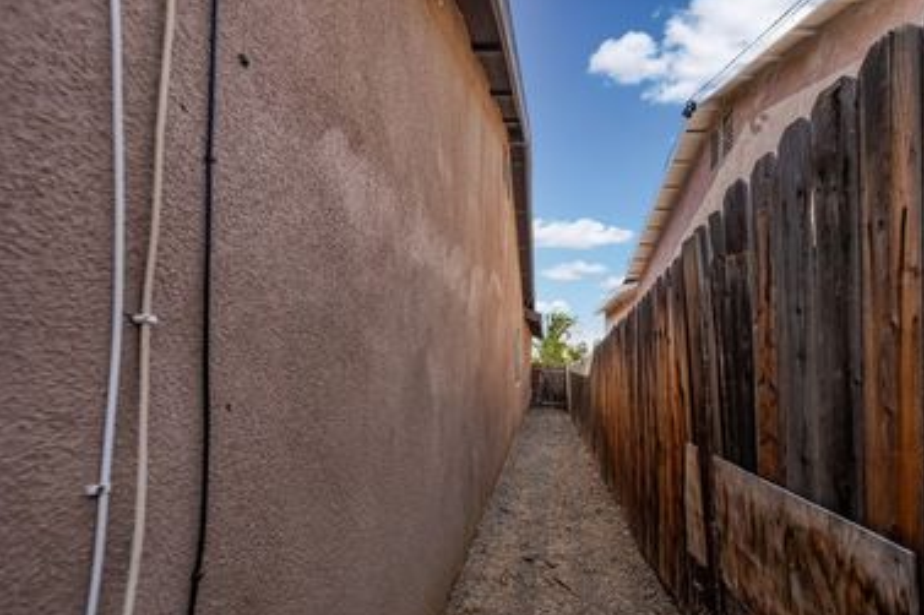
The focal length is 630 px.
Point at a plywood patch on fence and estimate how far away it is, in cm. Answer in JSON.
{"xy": [827, 596], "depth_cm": 151.2}
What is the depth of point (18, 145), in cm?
86.2
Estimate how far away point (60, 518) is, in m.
0.91
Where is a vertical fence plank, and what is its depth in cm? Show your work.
Position in the image: (890, 282)
Edges: (890, 33), (900, 542)
Apparent size = √((900 - 890)² + (542 - 33)²) = 509 px
Real size ≈ 104.3 cm
Distance from the camera = focal length · real size / apparent size = 630 · 104.3 / 509 = 129.1 cm
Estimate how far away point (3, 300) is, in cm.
84.6
